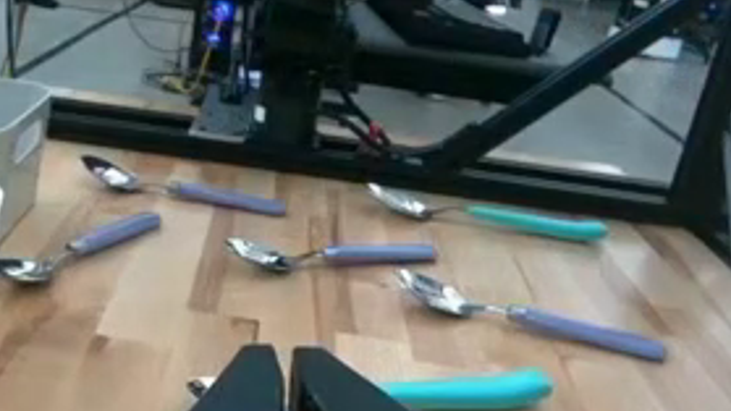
Range to point (x=279, y=229)? I need it in millimeters.
619 mm.
Along the viewing direction, how far away is point (x=491, y=367)? I need it in millimeters.
486 mm.
Estimate depth: point (x=711, y=226). I need it in millimeters.
769 mm.
If you measured from the camera, would point (x=286, y=179) or point (x=438, y=121) be closer?
Point (x=286, y=179).
Which is further into the scene, point (x=61, y=352) or point (x=525, y=252)?
Point (x=525, y=252).
